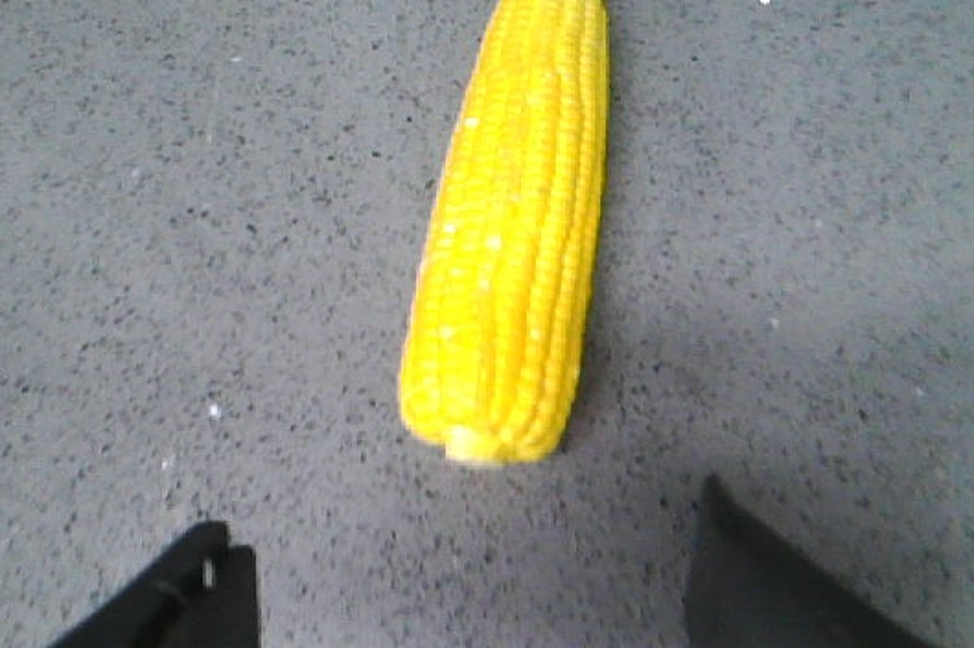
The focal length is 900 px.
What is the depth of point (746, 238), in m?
0.303
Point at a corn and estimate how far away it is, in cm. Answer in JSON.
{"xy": [503, 284], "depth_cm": 25.3}
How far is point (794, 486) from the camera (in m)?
0.278
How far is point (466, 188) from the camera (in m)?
0.267
